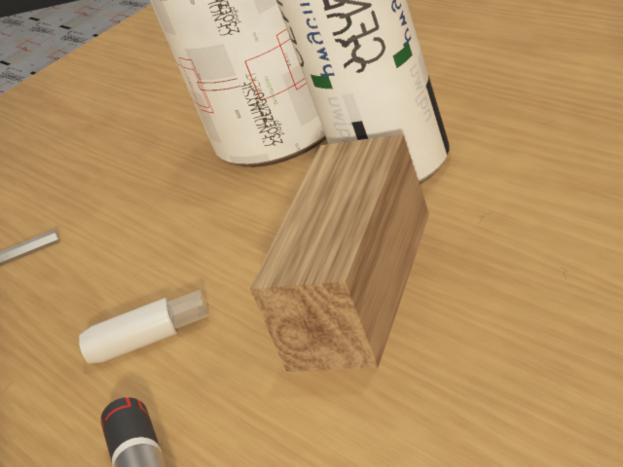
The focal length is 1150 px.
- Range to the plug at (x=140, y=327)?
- 48 cm
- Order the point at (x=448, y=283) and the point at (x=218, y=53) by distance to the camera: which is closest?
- the point at (x=448, y=283)
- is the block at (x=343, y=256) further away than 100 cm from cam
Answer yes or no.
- no
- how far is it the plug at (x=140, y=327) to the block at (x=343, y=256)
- 11 cm
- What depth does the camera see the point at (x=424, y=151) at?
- 52 cm
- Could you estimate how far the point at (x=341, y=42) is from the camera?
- 48 cm
